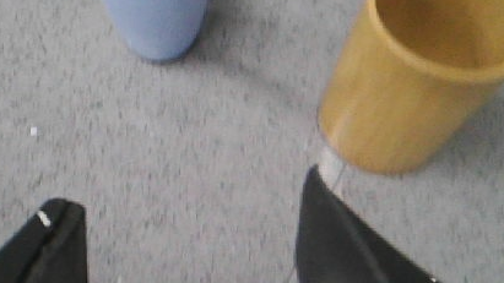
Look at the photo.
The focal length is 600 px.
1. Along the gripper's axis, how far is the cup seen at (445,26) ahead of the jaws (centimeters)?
It's 23.9 cm.
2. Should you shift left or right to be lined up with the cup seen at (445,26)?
The cup seen at (445,26)? right.
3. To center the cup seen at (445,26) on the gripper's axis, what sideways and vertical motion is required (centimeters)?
Move the gripper 14.9 cm to the right and 2.6 cm down.
